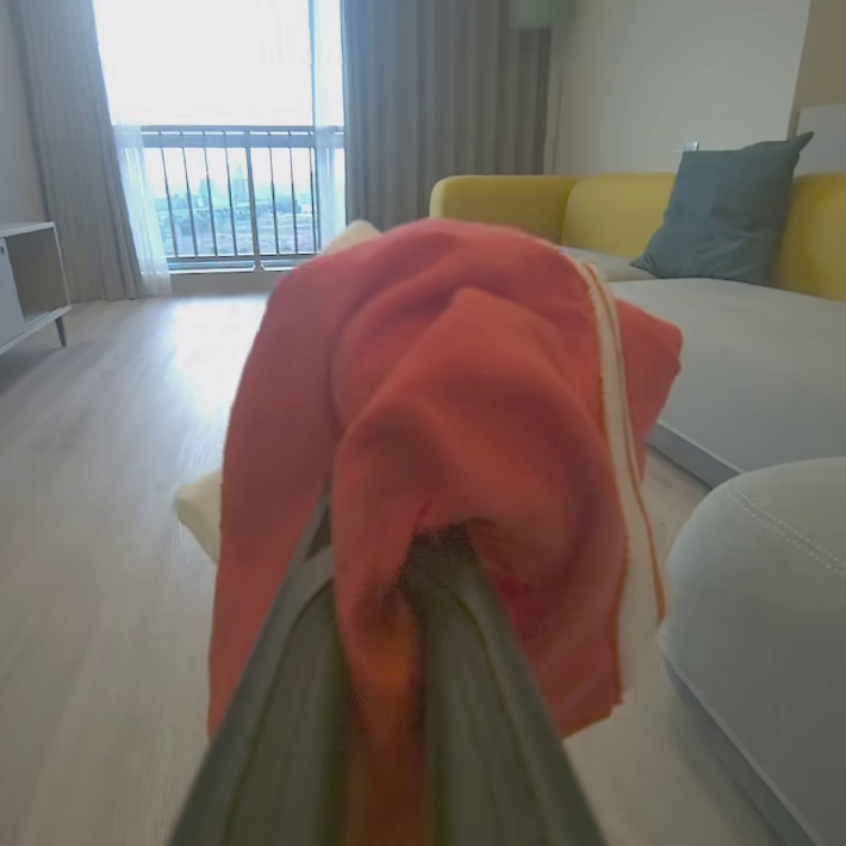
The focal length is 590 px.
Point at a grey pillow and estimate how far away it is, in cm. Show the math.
Position in the image: (716, 240)
Edge pixels: (674, 187), (785, 219)
Span in pixels = √((785 − 674)² + (219 − 187)²) = 116 px
Physical span ≈ 36.1 cm
Depth = focal length × physical span / span in pixels = 590 × 36.1 / 116 = 183.6 cm
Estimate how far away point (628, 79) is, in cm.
271.3
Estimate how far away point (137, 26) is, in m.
2.97
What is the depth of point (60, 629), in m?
0.89
